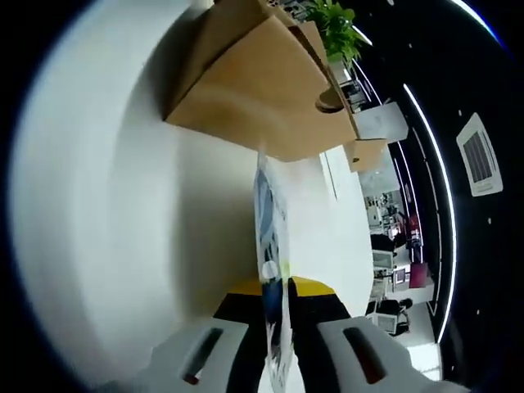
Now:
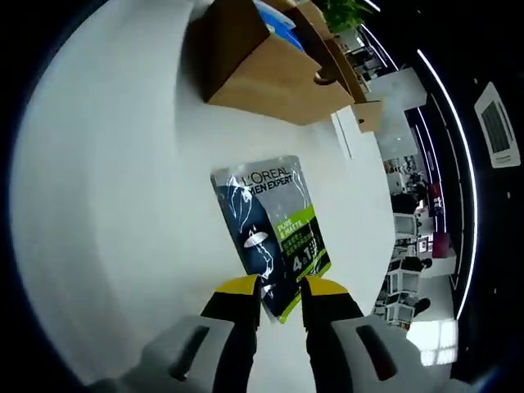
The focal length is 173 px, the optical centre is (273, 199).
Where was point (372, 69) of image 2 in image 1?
[356, 103]
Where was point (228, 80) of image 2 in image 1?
[197, 88]
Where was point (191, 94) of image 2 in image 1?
[149, 108]
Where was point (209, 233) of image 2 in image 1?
[156, 313]
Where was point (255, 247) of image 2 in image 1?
hidden
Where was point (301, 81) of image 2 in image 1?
[299, 104]
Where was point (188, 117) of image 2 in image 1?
[137, 139]
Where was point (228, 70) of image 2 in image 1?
[198, 72]
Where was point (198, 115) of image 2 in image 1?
[152, 136]
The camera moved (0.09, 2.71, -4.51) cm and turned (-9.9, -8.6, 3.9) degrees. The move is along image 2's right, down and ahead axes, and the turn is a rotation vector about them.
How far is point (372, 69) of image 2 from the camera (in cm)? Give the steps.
In image 1: (356, 103)
Lens distortion: too large to triangulate
Estimated depth ≈ 338.1 cm
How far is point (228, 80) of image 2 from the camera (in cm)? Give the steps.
In image 1: (197, 88)
Lens distortion: too large to triangulate
Estimated depth ≈ 11.1 cm
